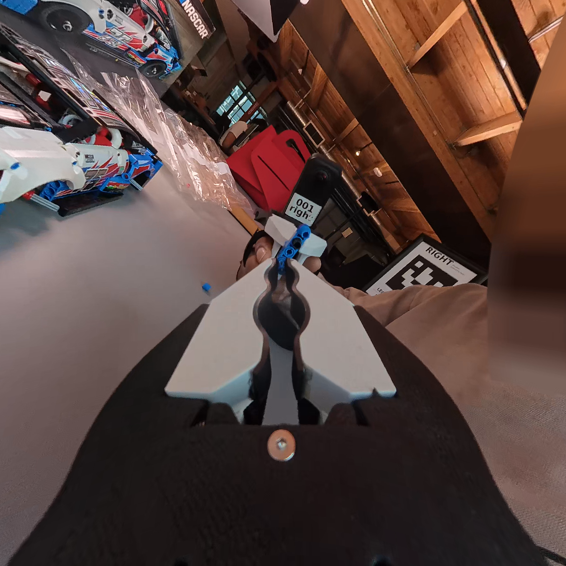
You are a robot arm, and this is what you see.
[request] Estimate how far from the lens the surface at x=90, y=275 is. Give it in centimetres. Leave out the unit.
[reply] 17.4
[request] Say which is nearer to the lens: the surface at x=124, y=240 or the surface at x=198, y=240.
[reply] surface at x=124, y=240
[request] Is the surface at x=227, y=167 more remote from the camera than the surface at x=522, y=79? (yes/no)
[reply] No.
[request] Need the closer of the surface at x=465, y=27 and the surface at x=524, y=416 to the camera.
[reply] surface at x=524, y=416
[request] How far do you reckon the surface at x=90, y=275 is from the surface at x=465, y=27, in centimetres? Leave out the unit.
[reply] 418.8
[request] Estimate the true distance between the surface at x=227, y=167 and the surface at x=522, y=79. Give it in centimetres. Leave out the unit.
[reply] 301.0
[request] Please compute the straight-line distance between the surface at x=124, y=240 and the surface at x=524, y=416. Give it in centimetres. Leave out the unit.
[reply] 39.0
